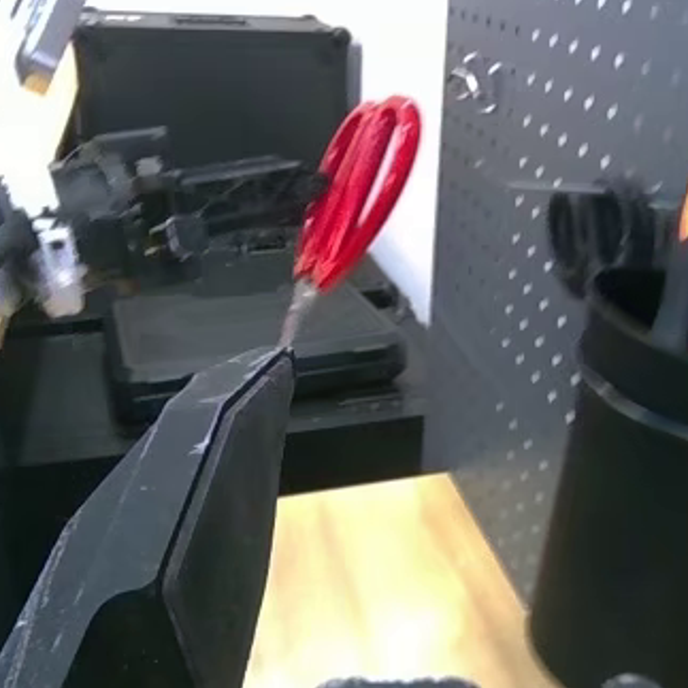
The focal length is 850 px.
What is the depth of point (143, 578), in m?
0.079
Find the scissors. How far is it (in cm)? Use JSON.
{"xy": [380, 133], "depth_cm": 34.2}
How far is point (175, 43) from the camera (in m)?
1.392
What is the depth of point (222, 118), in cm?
145.8
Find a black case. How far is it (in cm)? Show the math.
Position in the image: (241, 86)
Opposite edges: (82, 86), (356, 96)
Span in pixels = sqrt((356 - 82)**2 + (96 - 86)**2) = 274 px
Real span ~ 45.9 cm
Depth = focal length * real span / span in pixels = 850 * 45.9 / 274 = 142.4 cm
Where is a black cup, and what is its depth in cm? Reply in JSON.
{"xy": [678, 488], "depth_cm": 21.3}
